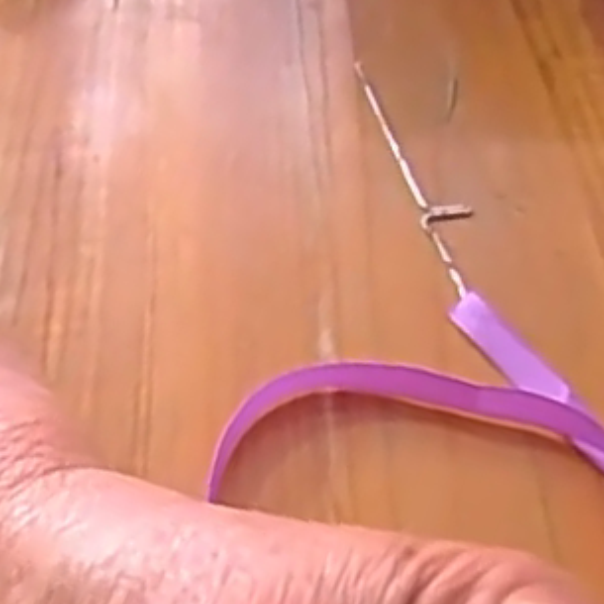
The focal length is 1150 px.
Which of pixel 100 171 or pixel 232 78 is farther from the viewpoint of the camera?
pixel 232 78

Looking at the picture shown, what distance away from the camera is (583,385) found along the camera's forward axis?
0.958ft

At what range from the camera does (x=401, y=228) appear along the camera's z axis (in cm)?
33.0

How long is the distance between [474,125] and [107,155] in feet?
0.381

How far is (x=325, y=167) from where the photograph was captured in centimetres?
34.9

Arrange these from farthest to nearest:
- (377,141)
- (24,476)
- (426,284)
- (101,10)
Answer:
1. (101,10)
2. (377,141)
3. (426,284)
4. (24,476)

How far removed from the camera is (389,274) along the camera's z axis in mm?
317

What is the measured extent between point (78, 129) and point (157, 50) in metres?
0.052

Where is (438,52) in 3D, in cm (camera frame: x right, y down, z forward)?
(4.8, -8.8, 39.5)

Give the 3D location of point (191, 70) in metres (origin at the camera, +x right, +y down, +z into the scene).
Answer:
(-0.037, -0.077, 0.383)

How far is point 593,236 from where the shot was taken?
0.330 metres

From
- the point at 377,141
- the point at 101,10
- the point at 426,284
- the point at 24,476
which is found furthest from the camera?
the point at 101,10

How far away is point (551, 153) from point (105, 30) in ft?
0.515

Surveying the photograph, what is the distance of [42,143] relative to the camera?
0.352m

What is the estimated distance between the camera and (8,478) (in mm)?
174

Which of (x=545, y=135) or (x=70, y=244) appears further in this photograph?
(x=545, y=135)

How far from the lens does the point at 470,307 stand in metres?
0.306

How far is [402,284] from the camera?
1.031 ft

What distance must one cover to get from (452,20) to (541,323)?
15.0cm

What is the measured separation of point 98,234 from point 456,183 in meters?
0.106

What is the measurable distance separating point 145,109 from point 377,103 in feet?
0.243

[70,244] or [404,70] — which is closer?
[70,244]

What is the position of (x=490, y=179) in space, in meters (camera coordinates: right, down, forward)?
(0.058, -0.038, 0.348)
